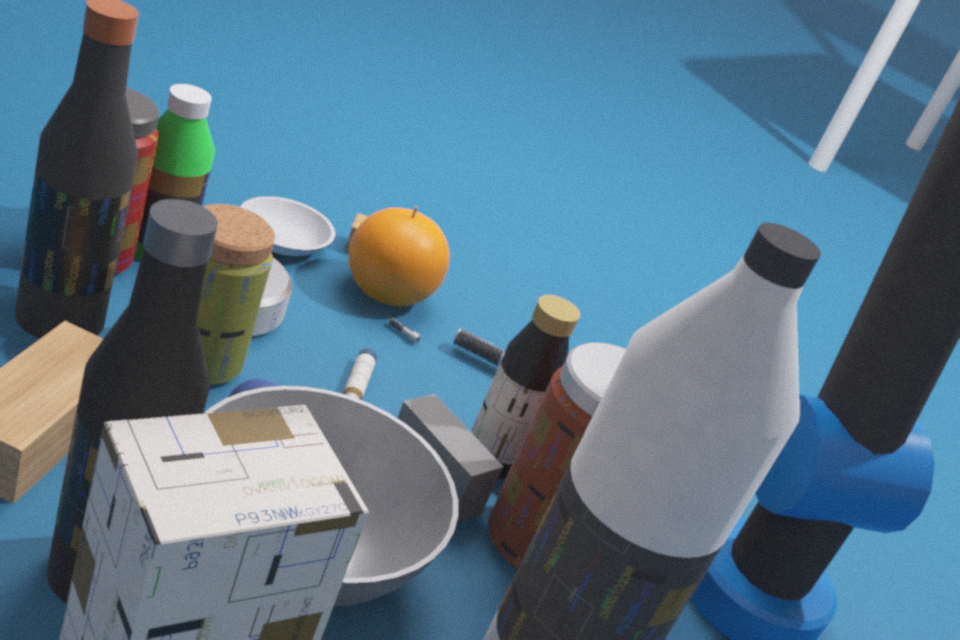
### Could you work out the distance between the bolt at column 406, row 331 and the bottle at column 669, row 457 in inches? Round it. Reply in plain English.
Roughly 17 inches in a straight line.

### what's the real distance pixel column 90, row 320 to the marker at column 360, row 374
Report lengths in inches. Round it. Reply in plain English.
Just about 8 inches.

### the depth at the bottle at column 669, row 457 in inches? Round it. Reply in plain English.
Its depth is about 20 inches.

